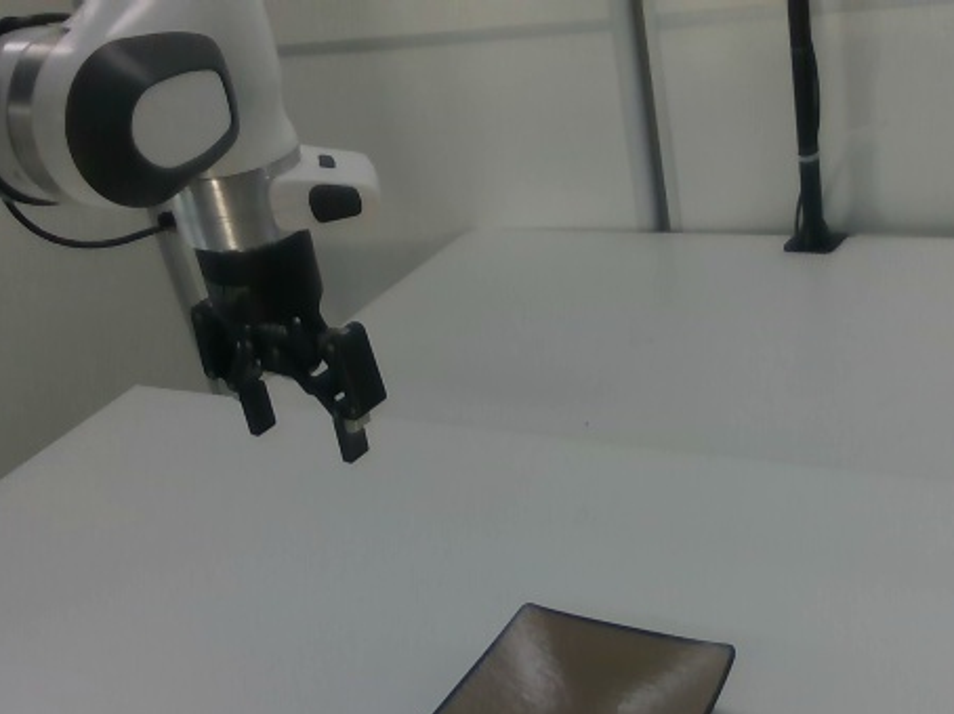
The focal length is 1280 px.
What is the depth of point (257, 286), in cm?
81.6
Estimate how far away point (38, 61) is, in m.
0.673
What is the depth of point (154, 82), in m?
0.673
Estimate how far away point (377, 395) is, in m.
0.865
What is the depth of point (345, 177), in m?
0.797
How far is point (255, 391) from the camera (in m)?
0.931
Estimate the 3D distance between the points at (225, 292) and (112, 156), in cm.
15.8
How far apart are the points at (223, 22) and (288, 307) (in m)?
0.181
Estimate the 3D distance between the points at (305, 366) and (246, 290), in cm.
7.0
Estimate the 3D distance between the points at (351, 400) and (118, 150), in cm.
23.4
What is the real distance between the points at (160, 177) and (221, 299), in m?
0.141
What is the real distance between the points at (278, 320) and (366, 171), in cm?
11.2
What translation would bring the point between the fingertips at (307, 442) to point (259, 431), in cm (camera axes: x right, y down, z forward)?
-3.9, -0.9, 1.7
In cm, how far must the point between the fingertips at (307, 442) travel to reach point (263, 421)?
4.4
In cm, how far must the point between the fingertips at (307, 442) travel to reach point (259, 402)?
4.9
